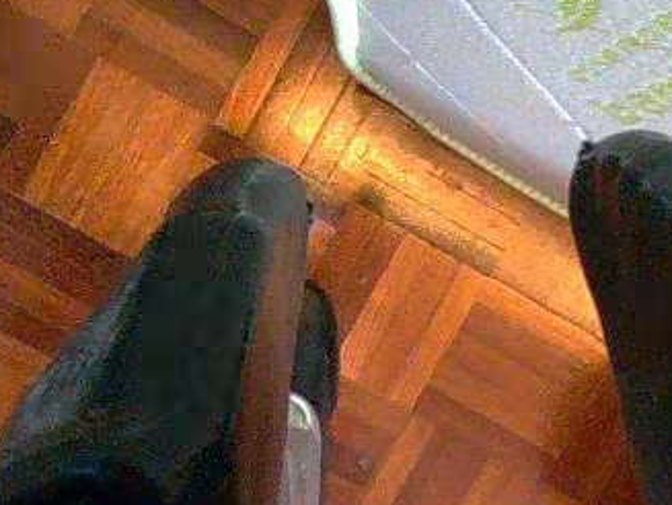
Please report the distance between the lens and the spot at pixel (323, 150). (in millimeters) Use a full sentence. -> The distance between the lens and the spot at pixel (323, 150) is 711 mm.
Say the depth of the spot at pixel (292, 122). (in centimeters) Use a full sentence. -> Relative to the camera, the spot at pixel (292, 122) sits at a depth of 71.1 cm.
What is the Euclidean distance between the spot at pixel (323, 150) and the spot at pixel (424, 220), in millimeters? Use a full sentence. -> The distance of the spot at pixel (323, 150) from the spot at pixel (424, 220) is about 104 mm.
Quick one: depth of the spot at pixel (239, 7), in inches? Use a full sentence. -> From the viewpoint of this photo, the spot at pixel (239, 7) is 27.8 in away.
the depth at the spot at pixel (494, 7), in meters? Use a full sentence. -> Along the camera's viewing axis, the spot at pixel (494, 7) is 0.303 m out.
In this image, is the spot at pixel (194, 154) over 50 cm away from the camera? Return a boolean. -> true
